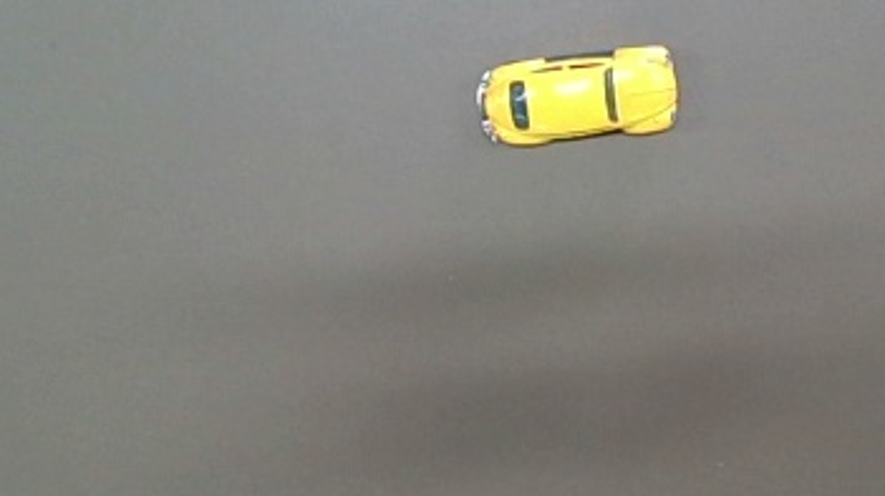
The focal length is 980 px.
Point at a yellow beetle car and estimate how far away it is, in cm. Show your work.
Position in the image: (538, 101)
Endpoints: (480, 106), (676, 87)
Apparent size = sqrt((676 - 480)**2 + (106 - 87)**2) = 197 px
Physical size ~ 10.8 cm
Distance from the camera = focal length * physical size / apparent size = 980 * 10.8 / 197 = 53.7 cm
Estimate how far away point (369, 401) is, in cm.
58.8
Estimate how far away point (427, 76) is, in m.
0.55
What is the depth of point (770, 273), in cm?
57.8
